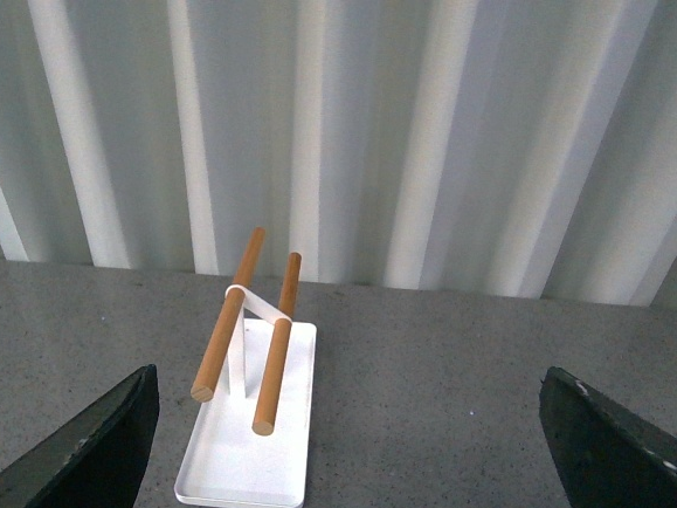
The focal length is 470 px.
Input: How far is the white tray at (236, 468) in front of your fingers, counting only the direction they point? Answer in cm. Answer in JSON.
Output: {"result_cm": 19.5}
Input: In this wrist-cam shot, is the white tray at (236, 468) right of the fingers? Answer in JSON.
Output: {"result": false}
